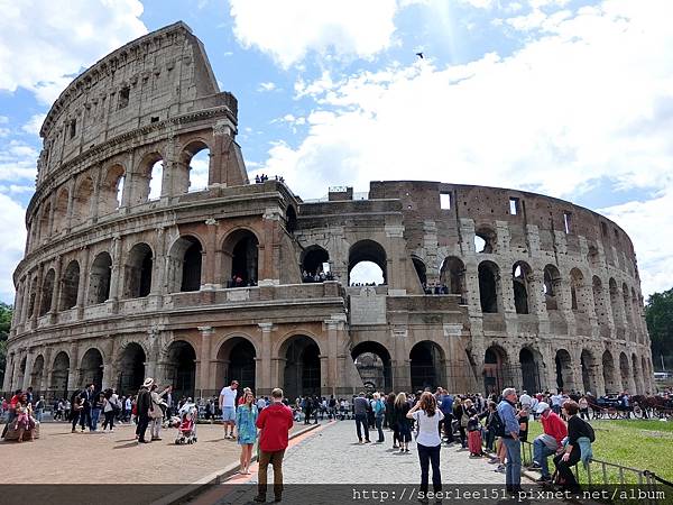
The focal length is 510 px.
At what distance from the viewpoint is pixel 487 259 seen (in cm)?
3128

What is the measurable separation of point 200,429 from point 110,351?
10722 mm

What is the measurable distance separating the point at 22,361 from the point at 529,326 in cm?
3143

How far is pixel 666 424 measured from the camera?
18.4 metres

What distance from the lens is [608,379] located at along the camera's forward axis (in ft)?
113

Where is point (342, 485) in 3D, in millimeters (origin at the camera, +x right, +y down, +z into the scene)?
(94, 3529, 7707)

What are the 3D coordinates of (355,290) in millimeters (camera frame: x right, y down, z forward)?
(970, 1968, 26625)

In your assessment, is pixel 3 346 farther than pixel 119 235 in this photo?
Yes

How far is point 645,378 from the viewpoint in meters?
38.7

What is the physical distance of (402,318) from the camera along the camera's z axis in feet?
84.7

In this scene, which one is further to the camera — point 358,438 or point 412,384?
point 412,384

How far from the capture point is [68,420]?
21.8 m

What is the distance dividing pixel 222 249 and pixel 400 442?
51.6 feet

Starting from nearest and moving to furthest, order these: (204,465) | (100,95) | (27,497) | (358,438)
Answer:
(27,497) < (204,465) < (358,438) < (100,95)

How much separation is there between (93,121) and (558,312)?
31812 mm

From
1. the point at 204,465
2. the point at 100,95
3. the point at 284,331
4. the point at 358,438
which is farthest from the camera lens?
the point at 100,95

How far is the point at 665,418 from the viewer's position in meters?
23.1

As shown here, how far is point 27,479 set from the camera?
25.2 ft

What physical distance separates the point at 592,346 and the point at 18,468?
32.8 meters

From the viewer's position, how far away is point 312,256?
102 ft

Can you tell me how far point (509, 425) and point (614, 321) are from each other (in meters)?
34.1

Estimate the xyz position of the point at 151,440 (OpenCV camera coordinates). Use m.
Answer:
(-4.79, 4.88, 13.20)

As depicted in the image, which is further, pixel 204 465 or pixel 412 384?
pixel 412 384
